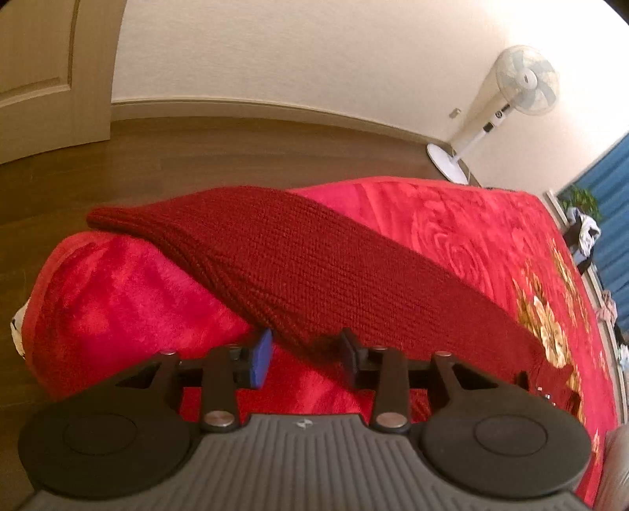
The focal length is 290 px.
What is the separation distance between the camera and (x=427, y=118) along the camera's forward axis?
1.55 metres

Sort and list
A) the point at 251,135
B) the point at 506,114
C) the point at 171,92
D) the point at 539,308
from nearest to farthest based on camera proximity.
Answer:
the point at 539,308 → the point at 171,92 → the point at 251,135 → the point at 506,114

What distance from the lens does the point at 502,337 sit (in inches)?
10.56

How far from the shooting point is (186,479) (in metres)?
0.04

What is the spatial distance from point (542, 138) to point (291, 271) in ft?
6.67

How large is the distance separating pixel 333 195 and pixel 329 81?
1.06m

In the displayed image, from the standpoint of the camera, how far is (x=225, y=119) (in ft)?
3.38

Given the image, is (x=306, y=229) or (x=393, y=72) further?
(x=393, y=72)

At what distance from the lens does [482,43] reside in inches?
39.64

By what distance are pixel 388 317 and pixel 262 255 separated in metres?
0.10

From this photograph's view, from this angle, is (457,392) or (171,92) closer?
(457,392)

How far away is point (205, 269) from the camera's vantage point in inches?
6.92

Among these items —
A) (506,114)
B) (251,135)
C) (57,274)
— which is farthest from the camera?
(506,114)

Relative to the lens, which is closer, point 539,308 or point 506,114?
point 539,308

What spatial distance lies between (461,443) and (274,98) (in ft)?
4.07

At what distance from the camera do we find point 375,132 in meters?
1.51

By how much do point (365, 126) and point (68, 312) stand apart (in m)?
1.57

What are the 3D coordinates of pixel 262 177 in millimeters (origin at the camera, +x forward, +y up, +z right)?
(983, 296, -151)

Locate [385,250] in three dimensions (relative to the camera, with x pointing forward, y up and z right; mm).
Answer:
(240, 11, 66)

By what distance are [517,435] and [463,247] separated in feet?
1.12

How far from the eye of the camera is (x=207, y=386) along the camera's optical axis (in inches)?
2.89

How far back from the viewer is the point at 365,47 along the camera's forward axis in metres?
0.94

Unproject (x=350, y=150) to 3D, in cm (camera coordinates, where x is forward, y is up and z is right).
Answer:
(131.9, 53.6, 21.2)
